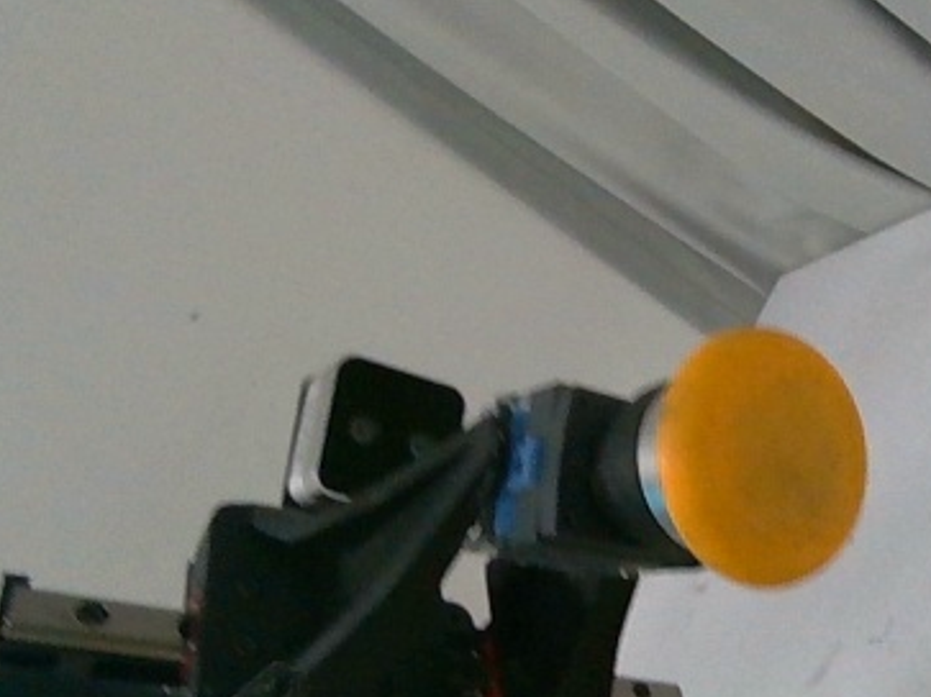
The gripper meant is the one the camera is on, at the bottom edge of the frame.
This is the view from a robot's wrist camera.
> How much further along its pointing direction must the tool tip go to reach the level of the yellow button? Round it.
5 cm.
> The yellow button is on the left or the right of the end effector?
Right.
